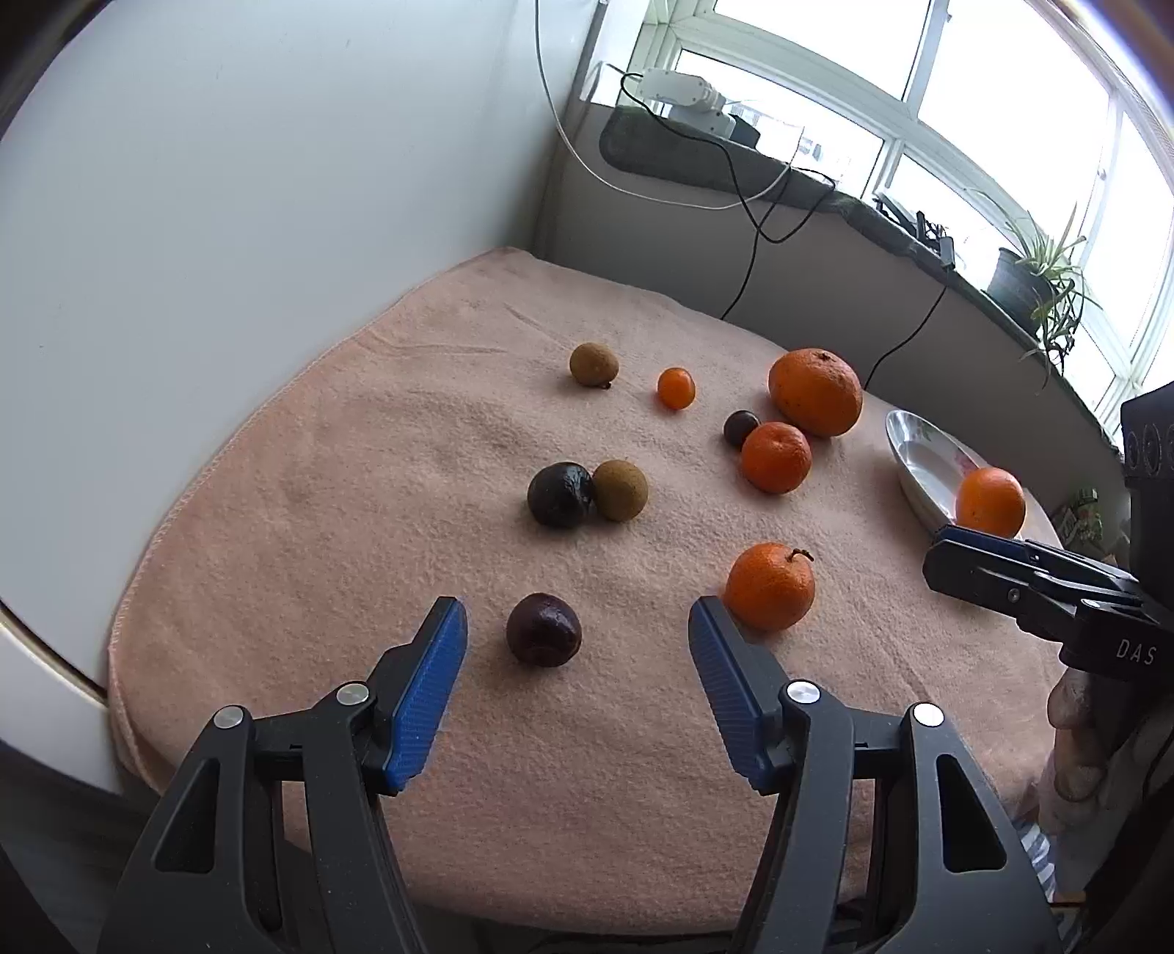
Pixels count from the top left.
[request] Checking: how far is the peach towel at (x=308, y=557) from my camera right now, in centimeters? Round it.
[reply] Relative to the camera, the peach towel at (x=308, y=557) sits at a depth of 14 cm.
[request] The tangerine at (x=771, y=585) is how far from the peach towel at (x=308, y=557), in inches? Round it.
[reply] The distance from the peach towel at (x=308, y=557) to the tangerine at (x=771, y=585) is 7 in.
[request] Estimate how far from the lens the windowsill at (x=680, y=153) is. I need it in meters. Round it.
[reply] In this image, the depth of the windowsill at (x=680, y=153) is roughly 0.42 m.
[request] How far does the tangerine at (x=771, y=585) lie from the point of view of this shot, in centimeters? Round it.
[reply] Seen from the camera, the tangerine at (x=771, y=585) lies at a depth of 16 cm.
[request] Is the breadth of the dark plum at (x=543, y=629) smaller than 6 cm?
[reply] yes
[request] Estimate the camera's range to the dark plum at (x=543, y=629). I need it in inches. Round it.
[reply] Along the camera's viewing axis, the dark plum at (x=543, y=629) is 5 in out.
